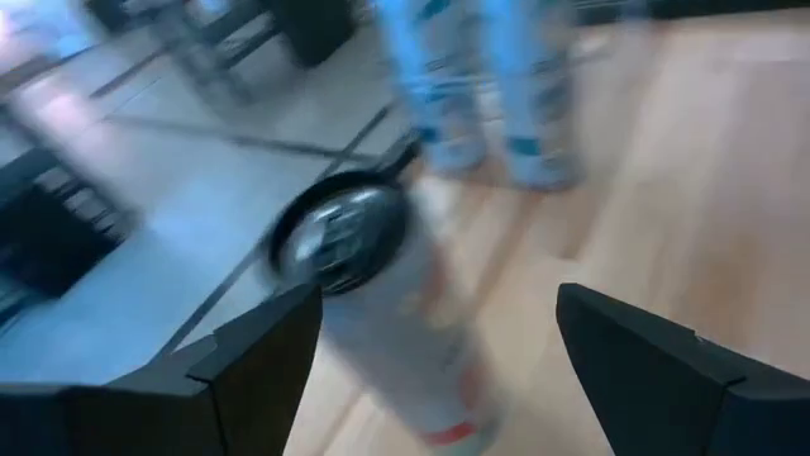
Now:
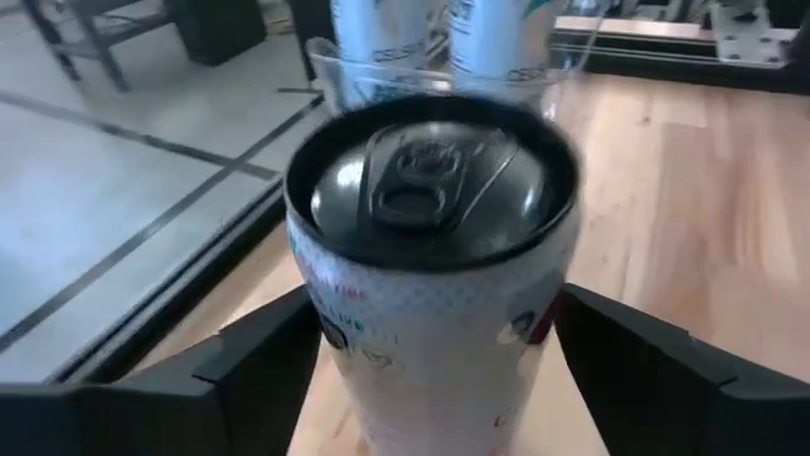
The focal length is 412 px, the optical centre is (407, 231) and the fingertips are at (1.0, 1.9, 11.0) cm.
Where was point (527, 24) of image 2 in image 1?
[544, 20]
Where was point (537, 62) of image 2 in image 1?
[557, 52]
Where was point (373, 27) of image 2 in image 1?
[420, 45]
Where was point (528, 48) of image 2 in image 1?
[549, 41]
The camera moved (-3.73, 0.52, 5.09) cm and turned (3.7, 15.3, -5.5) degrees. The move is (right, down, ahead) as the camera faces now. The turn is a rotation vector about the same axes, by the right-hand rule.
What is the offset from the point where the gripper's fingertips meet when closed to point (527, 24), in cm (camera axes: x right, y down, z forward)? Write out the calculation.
In image 1: (544, 20)
Lens distortion: small
Corrected for the turn = (544, 20) rotated by (-3.7, -15.3, 5.5) degrees = (444, 71)
Shift in x = 444 - 527 = -83 px
Pixels from centre = 444 - 407 = 37 px
Depth = (focal length * move right - pixels from centre * move ahead) / shift = (412 * (-3.73) - 37 * 5.09) / (-83) = (-1536.76 - 188.33) / (-83) = -1725.09 / (-83) = 20.8 cm
Right of the camera ≈ 6.1 cm
Down from the camera ≈ -10.6 cm
From the fingertips = (right, down, depth) - fingertips = (6.1, -10.6, 20.8) - (1.0, 1.9, 11.0) = (5.1, -12.5, 9.8) cm
Between the fingers? no
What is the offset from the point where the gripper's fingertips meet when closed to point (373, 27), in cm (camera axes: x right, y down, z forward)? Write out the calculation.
In image 1: (420, 45)
Lens distortion: small
Corrected for the turn = (420, 45) rotated by (-3.7, -15.3, 5.5) degrees = (326, 69)
Shift in x = 326 - 373 = -47 px
Pixels from centre = 326 - 407 = -81 px
Depth = (focal length * move right - pixels from centre * move ahead) / shift = (412 * (-3.73) - (-81) * 5.09) / (-47) = (-1536.76 - (-412.29)) / (-47) = -1124.47 / (-47) = 23.9 cm
Right of the camera = (x - centre x) * depth / focal length = (373 - 407) * 23.9 / 412 = -2.0 cm
Down from the camera = (y - centre y) * depth / focal length = (27 - 231) * 23.9 / 412 = -11.8 cm
From the fingertips = (right, down, depth) - fingertips = (-2.0, -11.8, 23.9) - (1.0, 1.9, 11.0) = (-3.0, -13.7, 12.9) cm
Between the fingers? no
